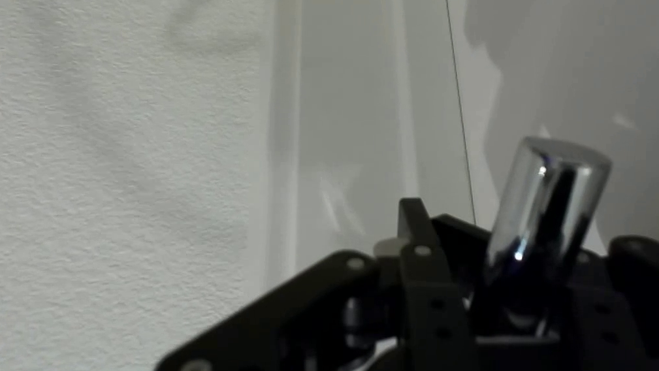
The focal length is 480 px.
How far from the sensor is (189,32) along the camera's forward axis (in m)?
0.392

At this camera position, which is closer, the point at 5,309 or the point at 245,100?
the point at 5,309

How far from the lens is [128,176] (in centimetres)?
33.6

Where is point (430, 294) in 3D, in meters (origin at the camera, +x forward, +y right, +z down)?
(0.101, 0.021, 0.023)

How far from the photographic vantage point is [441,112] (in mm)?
264

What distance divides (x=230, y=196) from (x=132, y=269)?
81 mm

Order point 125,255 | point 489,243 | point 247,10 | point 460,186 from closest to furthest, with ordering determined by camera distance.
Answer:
point 489,243 < point 460,186 < point 125,255 < point 247,10

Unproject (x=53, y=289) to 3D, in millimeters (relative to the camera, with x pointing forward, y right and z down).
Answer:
(301, -171, 65)

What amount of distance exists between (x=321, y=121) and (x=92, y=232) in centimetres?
17.8

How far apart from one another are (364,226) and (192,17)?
263 mm

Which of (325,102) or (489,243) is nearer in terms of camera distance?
(489,243)

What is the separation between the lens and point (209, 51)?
0.389 meters

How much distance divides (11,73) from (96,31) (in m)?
0.067

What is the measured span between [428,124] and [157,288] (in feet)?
0.664

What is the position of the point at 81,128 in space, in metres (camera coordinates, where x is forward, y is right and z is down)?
(0.341, -0.175, -0.040)

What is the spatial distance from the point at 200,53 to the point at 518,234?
33.5cm

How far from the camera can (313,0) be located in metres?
0.279

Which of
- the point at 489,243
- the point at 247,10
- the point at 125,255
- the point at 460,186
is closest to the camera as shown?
the point at 489,243

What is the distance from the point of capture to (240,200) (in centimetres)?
35.1

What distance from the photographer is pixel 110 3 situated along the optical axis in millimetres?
384

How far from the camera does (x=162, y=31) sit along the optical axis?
38.5 centimetres

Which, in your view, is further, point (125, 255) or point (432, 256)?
point (125, 255)

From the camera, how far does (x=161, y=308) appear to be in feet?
1.026
